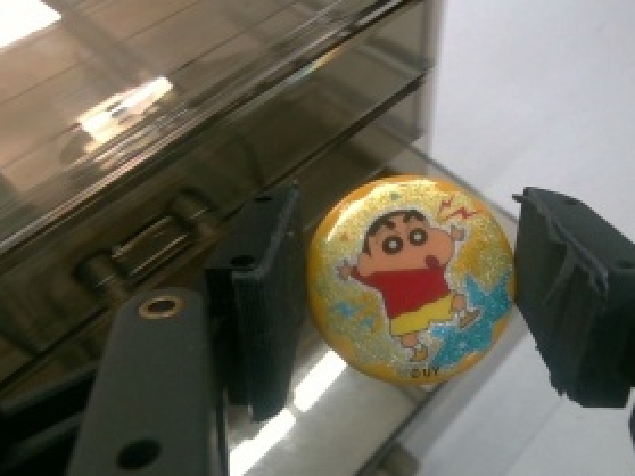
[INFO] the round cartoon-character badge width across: 4 cm
